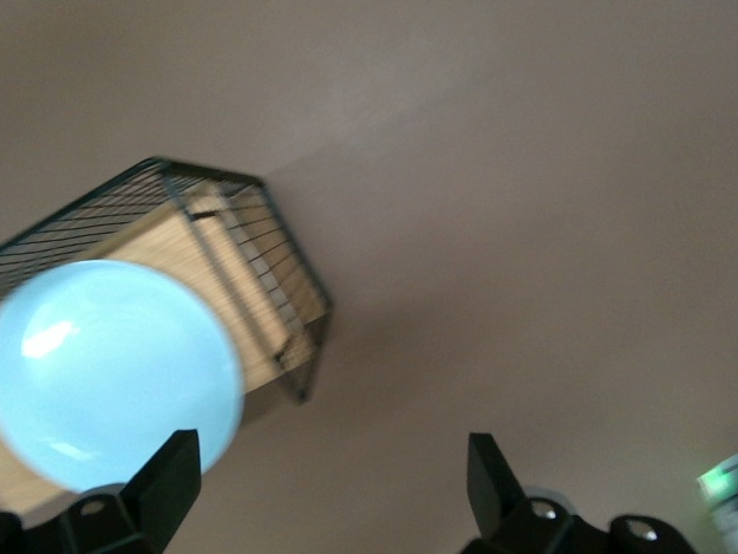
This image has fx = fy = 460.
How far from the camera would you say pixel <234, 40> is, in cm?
45.9
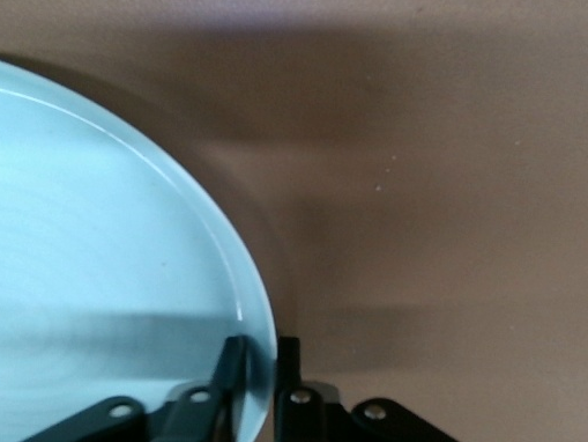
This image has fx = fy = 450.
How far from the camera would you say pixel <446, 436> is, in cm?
10.3
